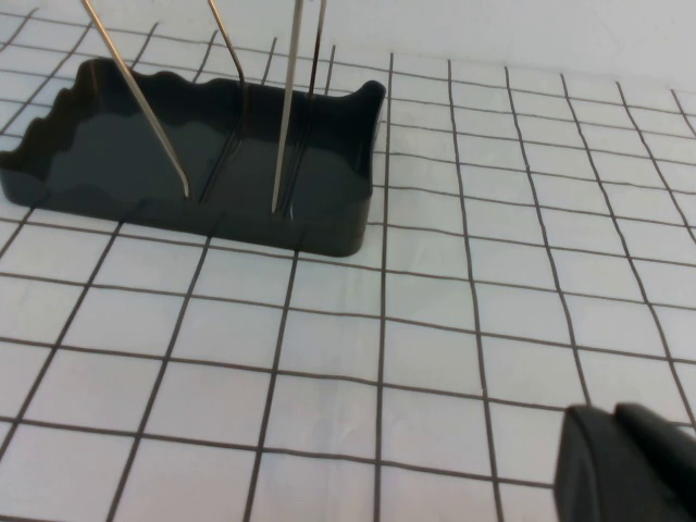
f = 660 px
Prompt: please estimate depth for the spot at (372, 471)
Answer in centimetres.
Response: I'd estimate 27.5 cm.

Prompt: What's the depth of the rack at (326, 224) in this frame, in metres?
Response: Approximately 0.352 m.

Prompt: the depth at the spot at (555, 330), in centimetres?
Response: I'd estimate 34.7 cm.

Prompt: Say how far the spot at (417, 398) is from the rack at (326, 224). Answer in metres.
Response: Just about 0.106 m.

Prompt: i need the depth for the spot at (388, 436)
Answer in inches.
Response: Somewhere near 11.3 in.

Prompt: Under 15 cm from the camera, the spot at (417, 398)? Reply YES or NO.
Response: NO

